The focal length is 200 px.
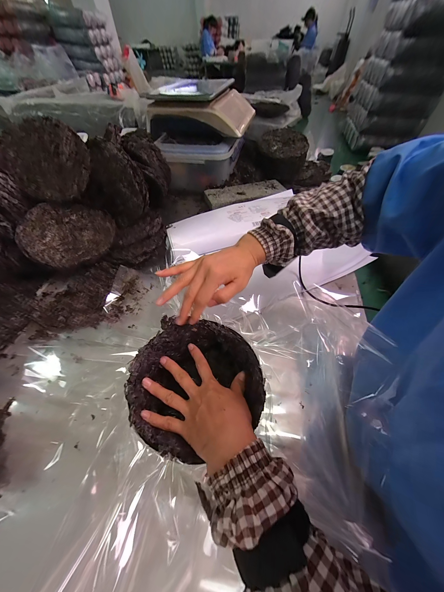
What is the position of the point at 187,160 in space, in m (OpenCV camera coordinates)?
(-0.121, -0.474, 0.713)

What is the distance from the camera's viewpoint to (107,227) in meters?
0.56

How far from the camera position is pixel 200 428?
0.23m

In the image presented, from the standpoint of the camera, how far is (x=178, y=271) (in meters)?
0.32

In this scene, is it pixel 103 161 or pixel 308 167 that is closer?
pixel 103 161

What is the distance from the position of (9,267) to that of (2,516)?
47.4cm

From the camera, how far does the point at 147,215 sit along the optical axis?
2.013 ft

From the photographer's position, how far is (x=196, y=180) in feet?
2.63

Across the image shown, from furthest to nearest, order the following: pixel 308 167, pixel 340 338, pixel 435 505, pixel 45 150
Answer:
pixel 308 167 > pixel 45 150 > pixel 340 338 > pixel 435 505

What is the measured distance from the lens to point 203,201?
2.557ft

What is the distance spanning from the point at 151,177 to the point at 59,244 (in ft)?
1.09

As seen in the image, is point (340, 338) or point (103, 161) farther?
point (103, 161)

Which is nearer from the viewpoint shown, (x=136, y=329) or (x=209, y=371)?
(x=209, y=371)

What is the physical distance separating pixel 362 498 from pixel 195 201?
0.86 metres

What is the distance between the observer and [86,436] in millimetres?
321

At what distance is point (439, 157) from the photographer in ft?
0.72

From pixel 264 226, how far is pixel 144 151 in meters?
0.57

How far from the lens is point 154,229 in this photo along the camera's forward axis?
1.910 ft

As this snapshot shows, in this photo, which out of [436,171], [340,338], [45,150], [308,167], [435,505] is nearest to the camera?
[435,505]

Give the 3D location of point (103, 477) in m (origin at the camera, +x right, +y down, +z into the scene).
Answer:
(-0.171, 0.260, 0.291)

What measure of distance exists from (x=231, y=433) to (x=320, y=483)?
0.445 feet

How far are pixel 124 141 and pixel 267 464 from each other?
0.84 m

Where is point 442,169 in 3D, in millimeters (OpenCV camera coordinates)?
(225, -129, 207)
